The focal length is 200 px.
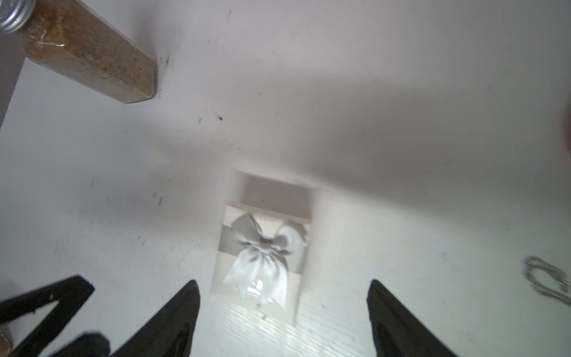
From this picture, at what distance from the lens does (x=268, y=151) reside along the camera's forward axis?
0.202 meters

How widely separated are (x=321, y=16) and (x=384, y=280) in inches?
9.55

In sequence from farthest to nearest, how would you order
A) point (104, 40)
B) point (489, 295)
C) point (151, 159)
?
point (151, 159)
point (104, 40)
point (489, 295)

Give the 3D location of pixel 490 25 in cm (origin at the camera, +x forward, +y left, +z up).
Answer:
(17.4, -18.1, 12.3)

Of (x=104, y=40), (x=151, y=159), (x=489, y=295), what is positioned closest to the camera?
(x=489, y=295)

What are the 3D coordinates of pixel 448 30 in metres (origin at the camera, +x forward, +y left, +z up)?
(0.180, -0.149, 0.122)

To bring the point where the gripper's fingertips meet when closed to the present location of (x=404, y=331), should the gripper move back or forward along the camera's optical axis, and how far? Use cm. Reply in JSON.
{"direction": "back", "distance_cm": 2.7}

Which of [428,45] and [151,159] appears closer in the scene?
[428,45]

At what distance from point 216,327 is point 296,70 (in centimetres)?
25.3

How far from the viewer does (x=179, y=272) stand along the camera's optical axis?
210 millimetres

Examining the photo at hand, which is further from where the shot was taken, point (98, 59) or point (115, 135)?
point (115, 135)

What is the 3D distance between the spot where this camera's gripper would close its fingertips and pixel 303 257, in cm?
6.2

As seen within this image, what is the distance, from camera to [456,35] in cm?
17.9

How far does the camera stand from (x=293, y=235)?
15.3 cm

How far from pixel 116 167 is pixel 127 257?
0.316 ft

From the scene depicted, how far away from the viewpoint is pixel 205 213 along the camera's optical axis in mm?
209

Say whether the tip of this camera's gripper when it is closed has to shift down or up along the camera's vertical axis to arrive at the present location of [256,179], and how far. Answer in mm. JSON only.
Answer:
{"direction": "up", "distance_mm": 47}

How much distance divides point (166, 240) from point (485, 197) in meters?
0.300

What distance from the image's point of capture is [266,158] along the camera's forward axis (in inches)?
7.93

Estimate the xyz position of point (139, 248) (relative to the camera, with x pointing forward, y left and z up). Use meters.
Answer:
(0.221, 0.159, -0.074)

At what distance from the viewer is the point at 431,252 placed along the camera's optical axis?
0.552 feet

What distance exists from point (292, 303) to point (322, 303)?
0.143ft

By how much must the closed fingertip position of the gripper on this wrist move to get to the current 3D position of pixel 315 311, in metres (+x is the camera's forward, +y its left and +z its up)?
(0.087, -0.028, -0.064)

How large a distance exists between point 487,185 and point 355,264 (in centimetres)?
12.4

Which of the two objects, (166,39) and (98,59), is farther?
(166,39)

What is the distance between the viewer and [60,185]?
0.249 meters

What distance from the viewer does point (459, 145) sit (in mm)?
171
